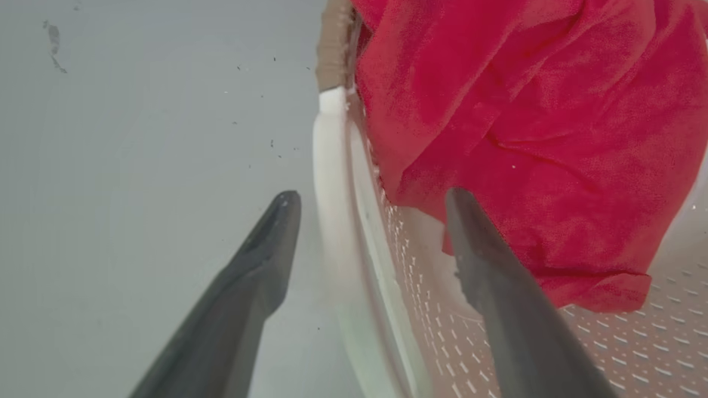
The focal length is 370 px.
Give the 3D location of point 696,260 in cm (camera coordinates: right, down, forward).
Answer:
(23.9, 4.4, 23.7)

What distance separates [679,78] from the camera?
0.183 m

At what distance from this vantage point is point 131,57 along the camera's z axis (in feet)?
0.977

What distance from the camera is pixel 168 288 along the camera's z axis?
0.942ft

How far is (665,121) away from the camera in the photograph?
19.0cm

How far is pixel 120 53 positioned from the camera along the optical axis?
0.299 metres

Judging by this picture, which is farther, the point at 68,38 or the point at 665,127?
the point at 68,38

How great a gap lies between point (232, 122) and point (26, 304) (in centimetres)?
21.1

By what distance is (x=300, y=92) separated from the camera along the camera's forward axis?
28.4 cm

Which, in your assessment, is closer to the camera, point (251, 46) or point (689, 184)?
point (689, 184)

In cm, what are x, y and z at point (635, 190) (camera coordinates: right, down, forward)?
(16.6, -0.5, 20.4)

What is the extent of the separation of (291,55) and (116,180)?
0.170 m

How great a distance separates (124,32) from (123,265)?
0.183 metres

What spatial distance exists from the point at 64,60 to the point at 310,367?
31.0cm

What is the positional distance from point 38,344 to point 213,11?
0.287 meters

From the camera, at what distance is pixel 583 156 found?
0.204 meters

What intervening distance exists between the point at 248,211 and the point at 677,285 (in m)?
0.306

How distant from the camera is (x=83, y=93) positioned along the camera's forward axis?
0.304 meters

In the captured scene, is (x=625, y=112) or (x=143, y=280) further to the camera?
(x=143, y=280)

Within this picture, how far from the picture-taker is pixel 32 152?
12.27 inches

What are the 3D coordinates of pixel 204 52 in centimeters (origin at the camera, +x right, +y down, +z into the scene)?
(-11.6, -11.4, 29.1)
